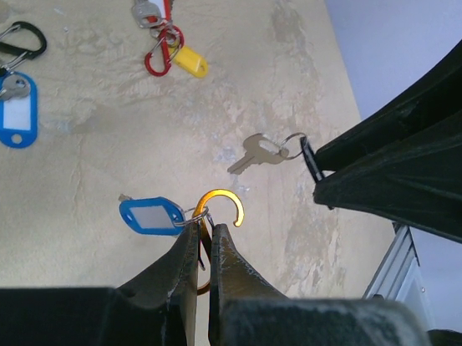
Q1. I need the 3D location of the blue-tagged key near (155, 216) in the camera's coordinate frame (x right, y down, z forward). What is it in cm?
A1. -3.5, 2.0, 16.5

